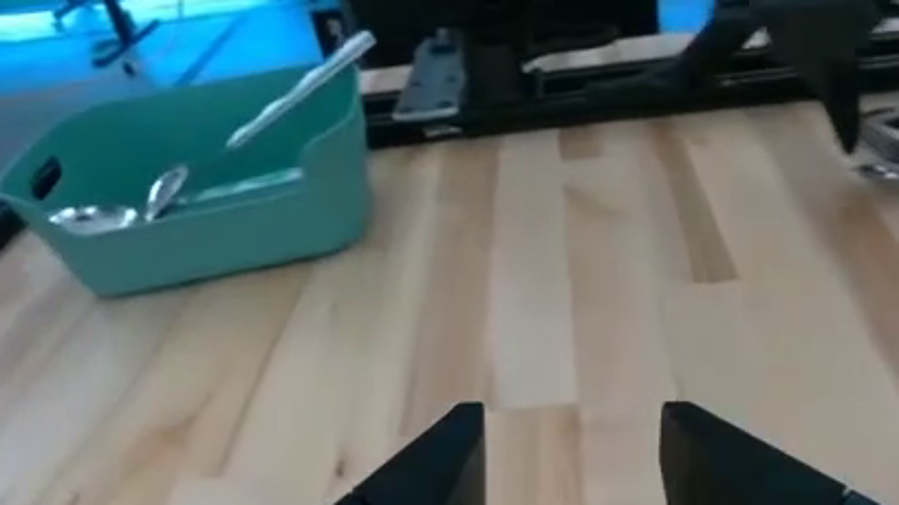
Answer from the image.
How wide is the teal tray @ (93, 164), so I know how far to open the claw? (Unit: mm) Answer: 194 millimetres
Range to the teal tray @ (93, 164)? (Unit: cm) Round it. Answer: 47 centimetres
